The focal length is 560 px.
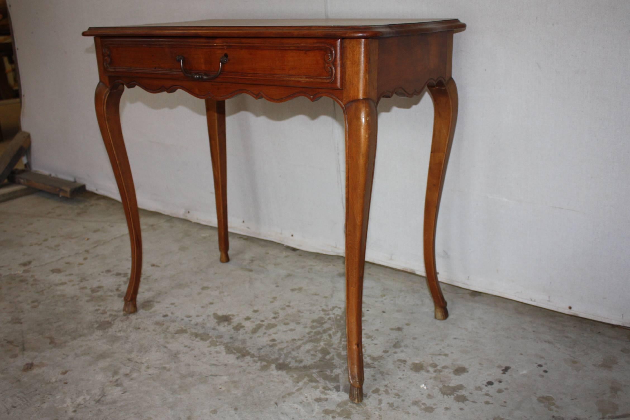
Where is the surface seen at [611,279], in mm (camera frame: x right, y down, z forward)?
(919, 216, 1750)

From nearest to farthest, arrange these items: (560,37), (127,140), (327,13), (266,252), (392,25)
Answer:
(392,25), (560,37), (327,13), (266,252), (127,140)

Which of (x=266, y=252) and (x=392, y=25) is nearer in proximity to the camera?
(x=392, y=25)

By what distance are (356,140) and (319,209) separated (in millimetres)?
1089

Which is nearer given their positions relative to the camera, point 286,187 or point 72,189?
point 286,187

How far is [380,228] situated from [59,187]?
1.93 meters

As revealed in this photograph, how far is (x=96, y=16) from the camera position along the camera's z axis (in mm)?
2785

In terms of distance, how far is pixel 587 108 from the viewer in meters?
1.63

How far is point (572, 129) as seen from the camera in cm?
167

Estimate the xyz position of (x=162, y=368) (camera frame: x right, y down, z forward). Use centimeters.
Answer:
(-45, 47, 166)

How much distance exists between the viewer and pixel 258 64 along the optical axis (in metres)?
1.42

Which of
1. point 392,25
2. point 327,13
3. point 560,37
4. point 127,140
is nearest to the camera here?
point 392,25

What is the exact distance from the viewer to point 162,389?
1.56m

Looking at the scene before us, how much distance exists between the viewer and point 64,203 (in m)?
3.12

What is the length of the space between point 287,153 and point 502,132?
91cm

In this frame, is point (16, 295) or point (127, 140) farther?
point (127, 140)

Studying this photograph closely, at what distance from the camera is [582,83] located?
5.32ft

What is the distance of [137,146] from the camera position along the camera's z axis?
2918mm

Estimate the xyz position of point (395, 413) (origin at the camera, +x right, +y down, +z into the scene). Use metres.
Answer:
(0.20, 0.52, 1.43)

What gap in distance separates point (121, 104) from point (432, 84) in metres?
1.88

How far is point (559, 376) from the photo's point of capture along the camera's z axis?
5.05 ft

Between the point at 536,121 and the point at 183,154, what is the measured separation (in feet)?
5.44

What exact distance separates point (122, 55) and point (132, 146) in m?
1.32
